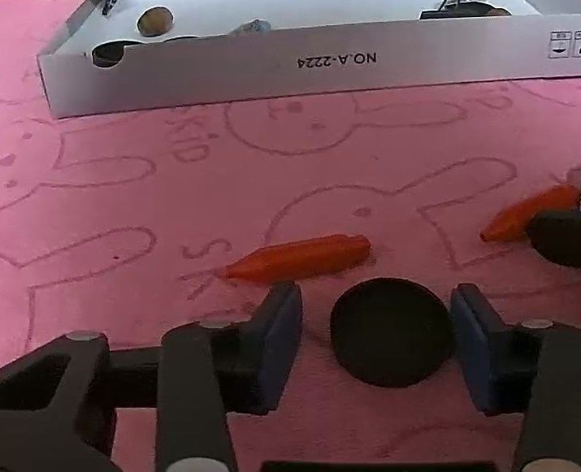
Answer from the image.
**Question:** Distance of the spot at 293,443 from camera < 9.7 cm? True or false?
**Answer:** False.

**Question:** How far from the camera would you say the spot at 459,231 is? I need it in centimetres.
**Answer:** 20.1 cm.

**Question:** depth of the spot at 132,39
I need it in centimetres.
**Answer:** 36.0 cm.

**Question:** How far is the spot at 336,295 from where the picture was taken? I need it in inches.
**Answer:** 7.3 in.

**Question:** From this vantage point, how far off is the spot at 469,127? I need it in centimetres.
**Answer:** 25.3 cm.

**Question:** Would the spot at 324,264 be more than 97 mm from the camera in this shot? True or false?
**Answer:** True.

